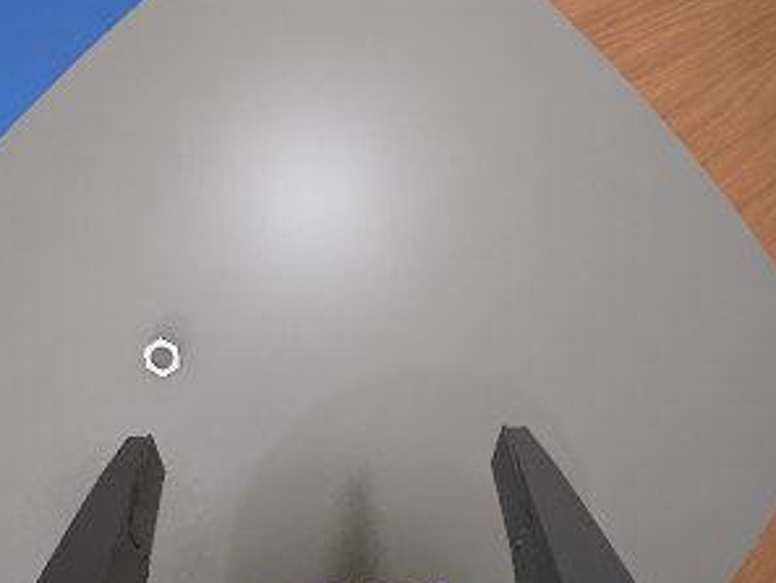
In the left-right direction, pixel (71, 176) is displaced from the claw by 10.1 cm to the left.
To line the gripper up with the nut, it needs to move 6.4 cm to the left.
Only counting the approach direction, the nut is forward of the fingertip plane by 8.4 cm.
In the pointing direction, the distance still to close between the jaws and pixel (364, 385) is 9.0 cm.
The lateral correction needed for pixel (364, 385) is to the right.
In the pointing direction, the distance still to close between the jaws and pixel (71, 176) is 13.4 cm.
